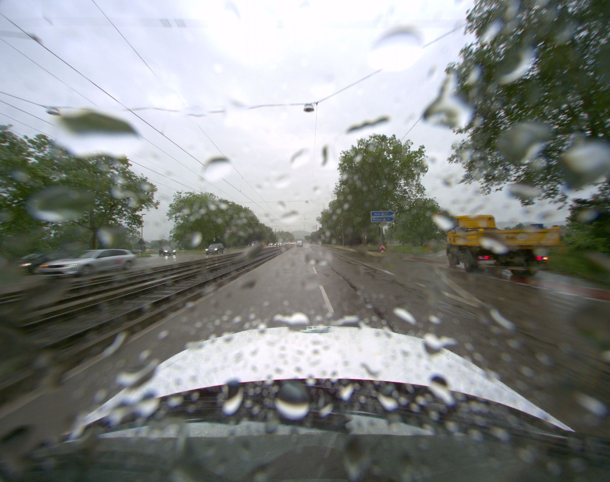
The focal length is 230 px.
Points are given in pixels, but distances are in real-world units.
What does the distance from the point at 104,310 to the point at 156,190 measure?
28.7 metres

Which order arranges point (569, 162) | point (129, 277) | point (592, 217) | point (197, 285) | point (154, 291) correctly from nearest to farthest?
point (154, 291) → point (197, 285) → point (129, 277) → point (569, 162) → point (592, 217)

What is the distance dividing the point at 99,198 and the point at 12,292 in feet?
59.1

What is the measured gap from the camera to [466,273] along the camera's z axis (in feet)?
33.6

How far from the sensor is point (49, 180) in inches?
742

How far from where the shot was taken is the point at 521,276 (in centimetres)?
957

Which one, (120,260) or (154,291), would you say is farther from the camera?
(120,260)

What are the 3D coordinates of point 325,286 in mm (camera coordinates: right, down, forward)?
(554, 1589, 7904)

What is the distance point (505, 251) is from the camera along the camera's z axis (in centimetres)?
921

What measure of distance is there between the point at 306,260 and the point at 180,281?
10061 millimetres

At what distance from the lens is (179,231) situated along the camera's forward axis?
51.9 metres

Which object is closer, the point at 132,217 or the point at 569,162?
the point at 569,162

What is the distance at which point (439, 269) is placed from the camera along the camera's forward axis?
39.3 feet

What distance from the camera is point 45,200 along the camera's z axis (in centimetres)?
2073

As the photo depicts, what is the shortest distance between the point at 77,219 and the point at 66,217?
1.27 meters

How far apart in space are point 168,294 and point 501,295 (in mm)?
10266

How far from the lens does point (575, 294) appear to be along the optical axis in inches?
255

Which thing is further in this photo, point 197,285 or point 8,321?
point 197,285

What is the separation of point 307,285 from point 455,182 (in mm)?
16707

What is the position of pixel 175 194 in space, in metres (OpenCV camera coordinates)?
(-30.64, -10.10, 52.13)

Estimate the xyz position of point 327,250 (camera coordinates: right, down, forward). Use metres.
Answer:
(3.00, 1.77, 36.73)

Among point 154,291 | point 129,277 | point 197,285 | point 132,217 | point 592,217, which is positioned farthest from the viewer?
point 132,217

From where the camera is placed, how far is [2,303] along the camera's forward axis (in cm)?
690
